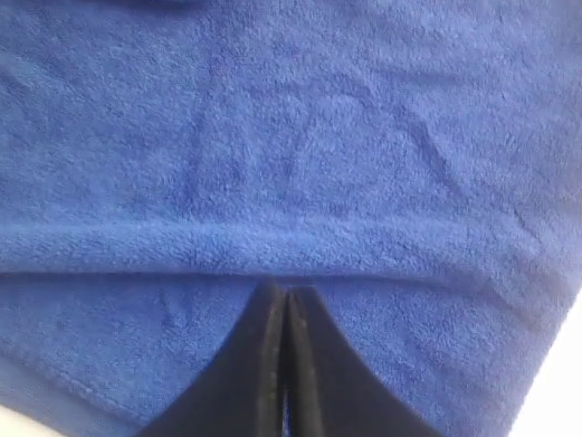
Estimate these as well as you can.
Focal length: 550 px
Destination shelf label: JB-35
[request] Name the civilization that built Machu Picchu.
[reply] The Inca civilization built Machu Picchu in the 15th century.
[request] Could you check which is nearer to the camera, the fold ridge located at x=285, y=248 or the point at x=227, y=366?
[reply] The point at x=227, y=366.
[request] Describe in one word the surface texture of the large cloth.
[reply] Fuzzy
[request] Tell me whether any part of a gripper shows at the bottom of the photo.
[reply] Yes, dark gripper fingers show at the bottom edge.
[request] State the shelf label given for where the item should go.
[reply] Shelf JB-35
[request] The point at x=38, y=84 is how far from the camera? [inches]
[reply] 8.6 inches.
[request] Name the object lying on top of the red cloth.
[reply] The cloth is blue, not red.
